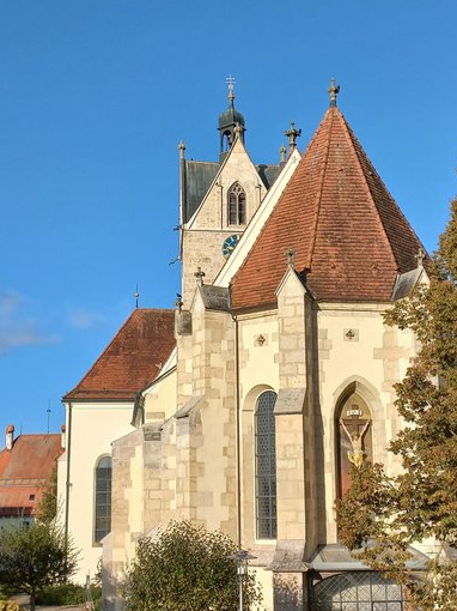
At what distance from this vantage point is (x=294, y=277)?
18.6 m

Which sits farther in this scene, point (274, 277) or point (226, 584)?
point (274, 277)

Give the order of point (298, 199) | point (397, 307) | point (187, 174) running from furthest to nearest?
1. point (187, 174)
2. point (298, 199)
3. point (397, 307)

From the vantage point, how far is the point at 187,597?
592 inches

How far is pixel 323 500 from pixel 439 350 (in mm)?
5651

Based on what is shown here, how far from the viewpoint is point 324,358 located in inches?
742

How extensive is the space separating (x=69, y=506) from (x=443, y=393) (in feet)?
82.1

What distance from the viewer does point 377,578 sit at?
17.4 metres

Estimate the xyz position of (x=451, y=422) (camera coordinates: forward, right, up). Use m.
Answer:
(12.46, 3.44, -1.80)

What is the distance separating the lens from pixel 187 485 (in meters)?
18.9

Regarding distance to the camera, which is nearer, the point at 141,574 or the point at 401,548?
the point at 401,548

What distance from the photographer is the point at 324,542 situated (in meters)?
17.8

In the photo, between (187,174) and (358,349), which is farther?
(187,174)

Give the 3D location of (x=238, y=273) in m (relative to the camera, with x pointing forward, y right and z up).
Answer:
(21.30, 0.27, 0.81)

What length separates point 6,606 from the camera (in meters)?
27.8

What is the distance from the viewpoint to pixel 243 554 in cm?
1469

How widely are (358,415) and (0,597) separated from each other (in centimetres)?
2039

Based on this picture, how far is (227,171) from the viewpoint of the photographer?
41.9 meters

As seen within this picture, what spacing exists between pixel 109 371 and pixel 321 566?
70.9ft

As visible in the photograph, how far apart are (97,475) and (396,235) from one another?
19913mm

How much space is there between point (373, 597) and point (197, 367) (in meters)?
6.71

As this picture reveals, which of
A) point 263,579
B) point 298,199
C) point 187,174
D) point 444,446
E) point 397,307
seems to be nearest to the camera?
point 444,446

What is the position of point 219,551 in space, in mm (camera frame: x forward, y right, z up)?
(15776, -178, -4789)
